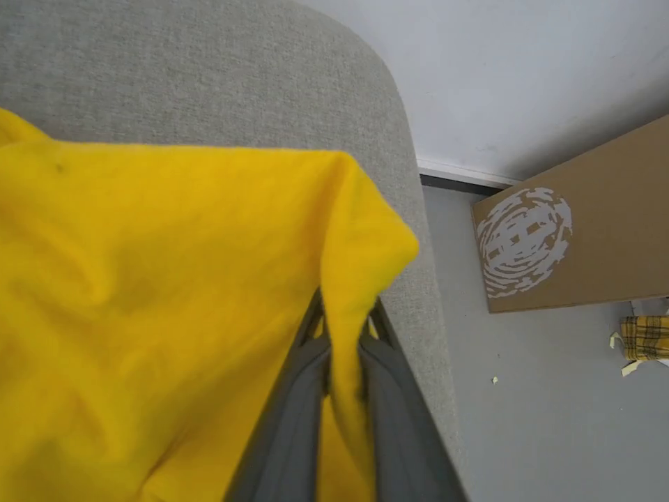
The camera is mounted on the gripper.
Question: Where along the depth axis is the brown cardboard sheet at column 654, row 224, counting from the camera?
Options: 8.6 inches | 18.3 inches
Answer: 18.3 inches

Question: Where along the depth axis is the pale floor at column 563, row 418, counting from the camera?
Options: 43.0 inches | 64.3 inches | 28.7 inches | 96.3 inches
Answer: 28.7 inches

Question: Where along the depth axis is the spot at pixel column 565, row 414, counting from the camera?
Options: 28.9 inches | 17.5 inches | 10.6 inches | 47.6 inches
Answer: 28.9 inches

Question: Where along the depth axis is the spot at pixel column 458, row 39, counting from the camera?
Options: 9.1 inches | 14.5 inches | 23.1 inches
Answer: 14.5 inches

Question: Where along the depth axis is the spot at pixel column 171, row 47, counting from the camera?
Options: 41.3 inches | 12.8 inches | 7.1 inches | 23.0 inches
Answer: 7.1 inches

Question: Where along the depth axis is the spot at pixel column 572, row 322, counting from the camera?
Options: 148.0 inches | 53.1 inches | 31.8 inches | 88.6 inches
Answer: 31.8 inches

